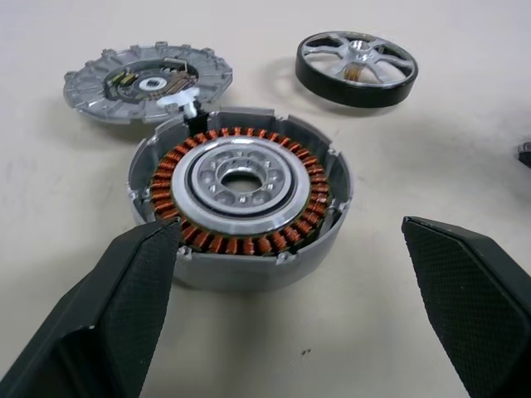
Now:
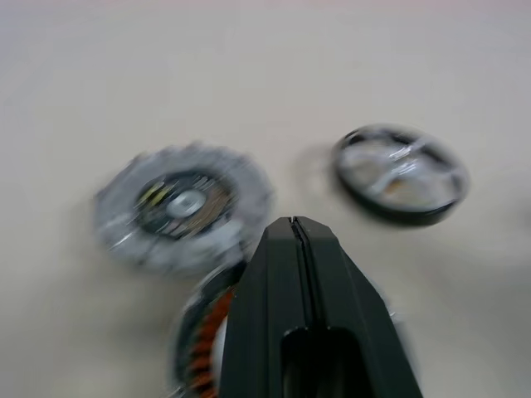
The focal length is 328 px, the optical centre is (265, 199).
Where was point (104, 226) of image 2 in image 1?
[73, 94]
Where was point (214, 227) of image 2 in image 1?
[176, 92]
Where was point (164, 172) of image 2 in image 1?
[131, 63]
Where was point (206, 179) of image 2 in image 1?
[170, 69]
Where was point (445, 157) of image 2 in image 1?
[398, 53]
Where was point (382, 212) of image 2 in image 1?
[338, 93]
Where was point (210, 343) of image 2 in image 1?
[169, 170]
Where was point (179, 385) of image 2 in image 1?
[138, 189]
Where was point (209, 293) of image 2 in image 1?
[170, 138]
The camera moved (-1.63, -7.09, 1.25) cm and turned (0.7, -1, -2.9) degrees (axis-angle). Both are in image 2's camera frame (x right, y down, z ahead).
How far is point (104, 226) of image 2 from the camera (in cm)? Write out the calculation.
Same point in image 1: (73, 94)
Lens distortion: small
With the camera's turn undone = (73, 94) rotated by (-0.7, 1, 2.9) degrees = (87, 90)
Parallax in y = 90 - 226 = -136 px
Pixels from centre = 90 - 199 = -109 px
Depth = (focal length × move down - pixels from centre × move ahead) / parallax = (328 × (-7.09) - (-109) × 1.25) / (-136) = (-2325.52 - (-136.25)) / (-136) = -2189.27 / (-136) = 16.1 cm
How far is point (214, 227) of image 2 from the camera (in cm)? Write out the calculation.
Same point in image 1: (176, 92)
Lens distortion: small
With the camera's turn undone = (176, 92) rotated by (-0.7, 1, 2.9) degrees = (188, 93)
Parallax in y = 93 - 227 = -134 px
Pixels from centre = 93 - 199 = -106 px
Depth = (focal length × move down - pixels from centre × move ahead) / parallax = (328 × (-7.09) - (-106) × 1.25) / (-134) = (-2325.52 - (-132.5)) / (-134) = -2193.02 / (-134) = 16.4 cm
